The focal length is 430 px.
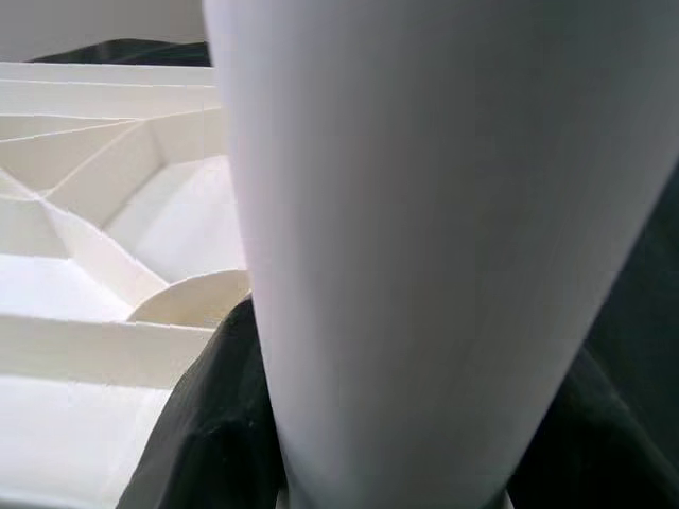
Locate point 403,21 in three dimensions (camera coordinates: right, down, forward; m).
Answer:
(0.006, -0.020, 0.036)

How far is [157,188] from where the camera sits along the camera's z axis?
274mm

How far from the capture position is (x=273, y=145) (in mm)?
46

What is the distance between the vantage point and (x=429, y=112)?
1.52 inches

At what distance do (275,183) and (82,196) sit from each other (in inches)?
8.75

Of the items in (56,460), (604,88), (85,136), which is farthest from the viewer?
(85,136)

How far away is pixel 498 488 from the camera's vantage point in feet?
0.203

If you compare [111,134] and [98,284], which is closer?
[98,284]

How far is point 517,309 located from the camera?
0.163 ft

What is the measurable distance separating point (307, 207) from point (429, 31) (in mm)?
21

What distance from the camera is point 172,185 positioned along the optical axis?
27.7 cm

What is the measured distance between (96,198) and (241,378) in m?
0.220

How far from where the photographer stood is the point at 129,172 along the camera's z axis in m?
0.264

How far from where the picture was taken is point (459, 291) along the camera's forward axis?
48 millimetres

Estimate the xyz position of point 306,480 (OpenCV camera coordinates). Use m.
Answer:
(-0.005, 0.033, 0.060)

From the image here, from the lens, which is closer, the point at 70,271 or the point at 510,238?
the point at 510,238

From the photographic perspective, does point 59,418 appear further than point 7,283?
No

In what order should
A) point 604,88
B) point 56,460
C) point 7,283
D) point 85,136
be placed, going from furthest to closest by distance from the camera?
point 85,136 → point 7,283 → point 56,460 → point 604,88

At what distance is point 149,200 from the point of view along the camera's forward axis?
263 mm

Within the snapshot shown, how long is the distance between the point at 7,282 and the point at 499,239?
0.794ft

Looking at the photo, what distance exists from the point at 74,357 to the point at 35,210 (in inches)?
3.50

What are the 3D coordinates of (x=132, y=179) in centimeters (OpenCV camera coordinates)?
(-13.0, -4.6, 26.6)

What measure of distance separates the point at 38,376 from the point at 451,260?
0.604 ft
